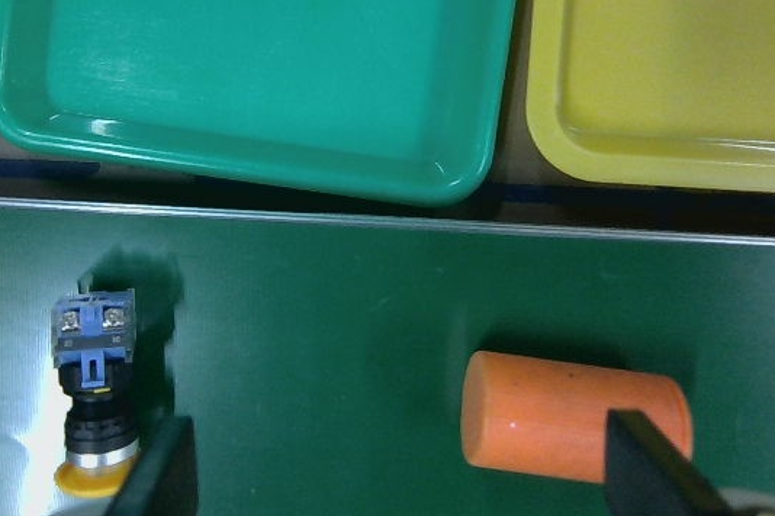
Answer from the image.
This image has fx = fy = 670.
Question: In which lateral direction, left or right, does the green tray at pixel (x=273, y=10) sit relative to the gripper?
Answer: left

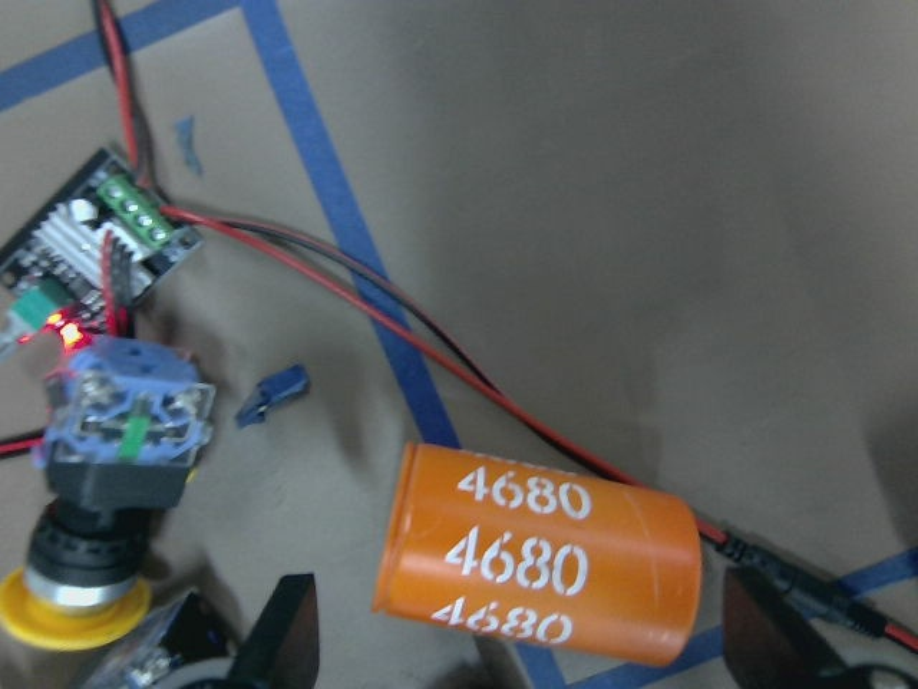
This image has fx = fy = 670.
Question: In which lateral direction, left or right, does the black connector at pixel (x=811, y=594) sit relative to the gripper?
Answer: right

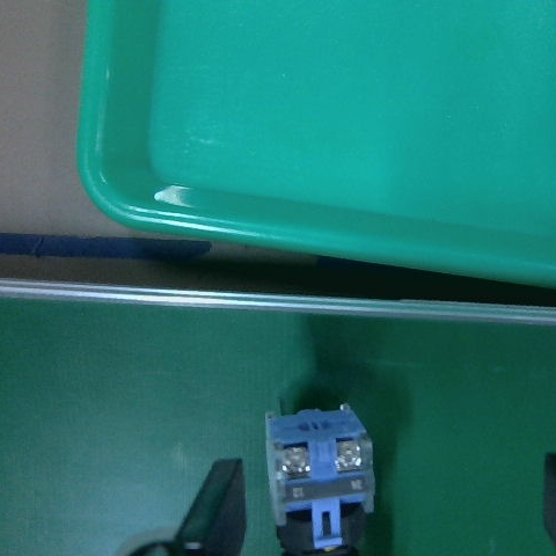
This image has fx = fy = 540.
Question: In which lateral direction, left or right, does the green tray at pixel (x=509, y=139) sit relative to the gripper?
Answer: right

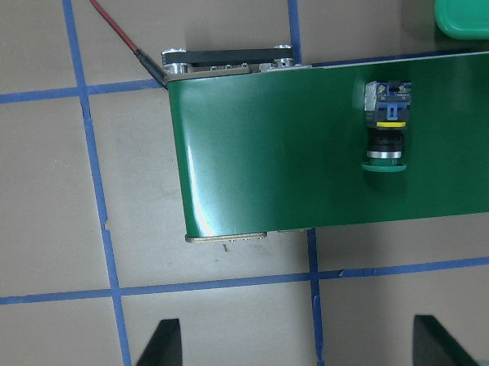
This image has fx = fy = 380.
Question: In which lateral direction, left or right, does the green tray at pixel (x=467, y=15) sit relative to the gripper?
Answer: right

